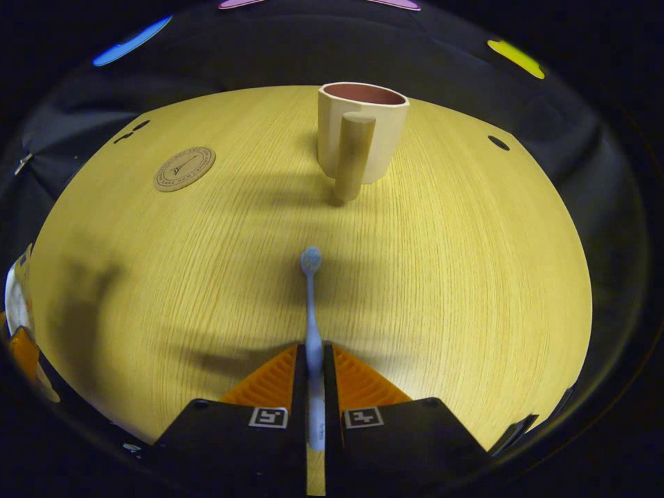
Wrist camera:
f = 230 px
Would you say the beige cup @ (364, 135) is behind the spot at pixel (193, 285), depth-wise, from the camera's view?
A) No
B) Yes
A) No
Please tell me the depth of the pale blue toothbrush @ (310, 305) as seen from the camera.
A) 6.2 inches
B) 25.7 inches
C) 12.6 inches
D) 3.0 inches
A) 6.2 inches
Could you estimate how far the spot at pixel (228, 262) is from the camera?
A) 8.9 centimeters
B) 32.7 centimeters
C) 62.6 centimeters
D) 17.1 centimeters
D) 17.1 centimeters
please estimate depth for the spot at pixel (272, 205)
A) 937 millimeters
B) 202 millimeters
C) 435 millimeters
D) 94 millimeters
B) 202 millimeters
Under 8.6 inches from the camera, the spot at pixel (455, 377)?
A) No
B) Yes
B) Yes
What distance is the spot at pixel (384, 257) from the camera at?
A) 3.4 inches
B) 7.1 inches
B) 7.1 inches
